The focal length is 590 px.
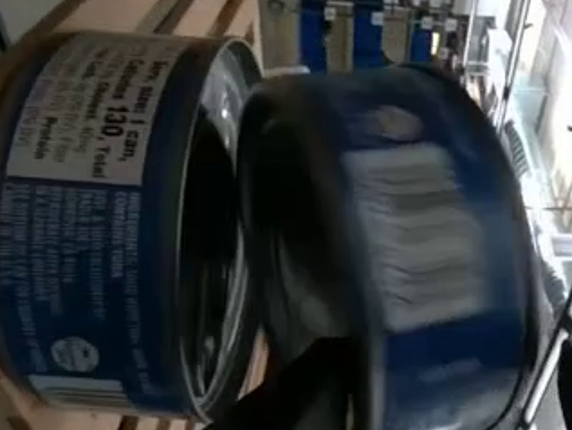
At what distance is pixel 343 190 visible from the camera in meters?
0.100

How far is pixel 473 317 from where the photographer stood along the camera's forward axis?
0.100 m

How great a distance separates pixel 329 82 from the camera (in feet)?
0.377

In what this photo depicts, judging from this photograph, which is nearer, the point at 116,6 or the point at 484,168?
the point at 484,168

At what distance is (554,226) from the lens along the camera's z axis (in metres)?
4.672

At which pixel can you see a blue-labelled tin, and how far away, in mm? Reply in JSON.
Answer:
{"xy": [415, 257], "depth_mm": 99}

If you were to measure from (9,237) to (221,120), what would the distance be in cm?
4.4

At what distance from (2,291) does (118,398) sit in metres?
0.028

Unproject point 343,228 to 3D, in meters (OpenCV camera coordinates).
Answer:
(0.010, 0.002, 0.100)

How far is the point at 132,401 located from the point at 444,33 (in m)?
5.473

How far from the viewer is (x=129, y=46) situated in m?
0.126

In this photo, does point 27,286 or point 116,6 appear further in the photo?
point 116,6

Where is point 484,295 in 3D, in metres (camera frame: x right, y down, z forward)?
(0.035, 0.014, 0.100)

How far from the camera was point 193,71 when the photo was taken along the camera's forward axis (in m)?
0.117

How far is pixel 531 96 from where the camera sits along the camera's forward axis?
5.143 meters

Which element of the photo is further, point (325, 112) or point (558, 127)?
point (558, 127)

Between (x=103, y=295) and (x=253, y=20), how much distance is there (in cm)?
23.3

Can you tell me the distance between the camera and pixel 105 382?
0.116 m
